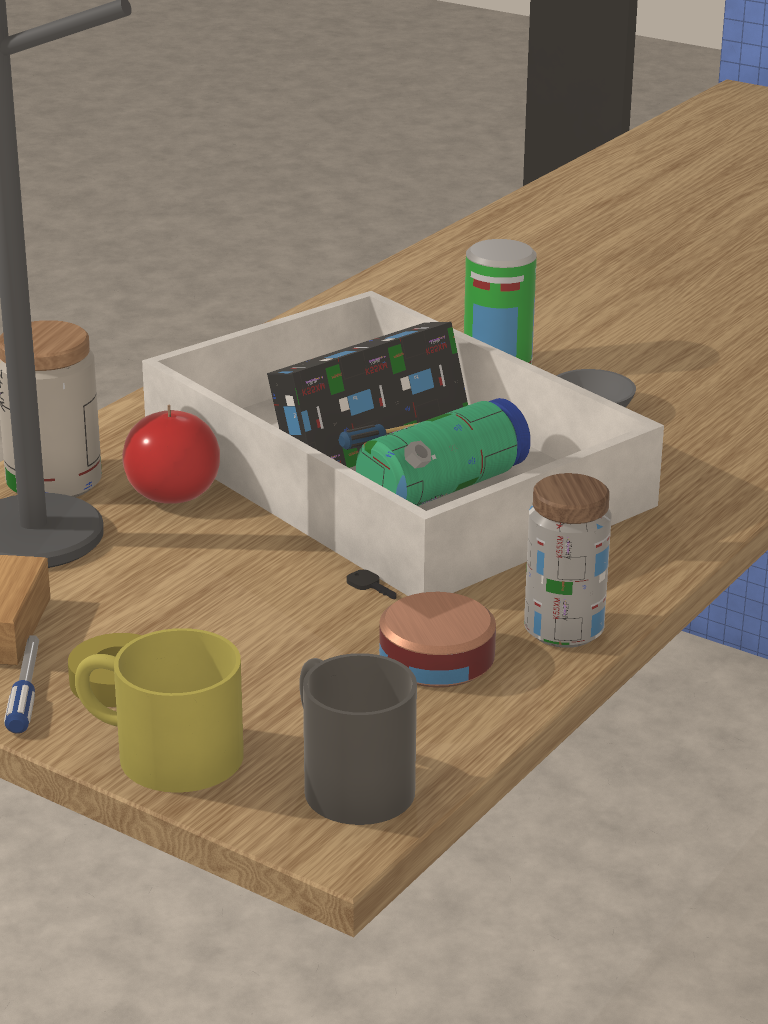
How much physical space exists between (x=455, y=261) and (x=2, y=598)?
2.843ft

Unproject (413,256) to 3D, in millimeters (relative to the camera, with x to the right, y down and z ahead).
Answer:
(32, -278, 2250)

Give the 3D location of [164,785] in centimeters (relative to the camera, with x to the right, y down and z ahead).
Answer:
(-14.6, 18.1, 137.3)

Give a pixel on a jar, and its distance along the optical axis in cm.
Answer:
[59,409], 169.6 cm

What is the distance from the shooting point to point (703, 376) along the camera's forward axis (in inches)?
77.72

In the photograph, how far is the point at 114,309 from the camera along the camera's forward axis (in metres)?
4.427

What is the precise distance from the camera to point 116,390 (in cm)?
406.1

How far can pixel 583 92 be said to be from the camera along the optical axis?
154.85 inches

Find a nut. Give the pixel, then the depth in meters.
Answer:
(421, 455), 1.687 meters

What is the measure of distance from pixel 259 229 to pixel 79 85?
130.0cm

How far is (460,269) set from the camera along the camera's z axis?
2217mm

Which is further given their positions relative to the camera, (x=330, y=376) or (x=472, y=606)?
(x=330, y=376)

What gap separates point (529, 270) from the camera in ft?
6.282

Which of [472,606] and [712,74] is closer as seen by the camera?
[472,606]

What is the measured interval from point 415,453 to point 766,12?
4.488ft

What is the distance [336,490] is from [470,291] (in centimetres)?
36.7

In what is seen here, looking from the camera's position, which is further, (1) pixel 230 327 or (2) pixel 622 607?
(1) pixel 230 327

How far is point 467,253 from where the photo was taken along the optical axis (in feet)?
6.321

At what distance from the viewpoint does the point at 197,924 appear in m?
2.630
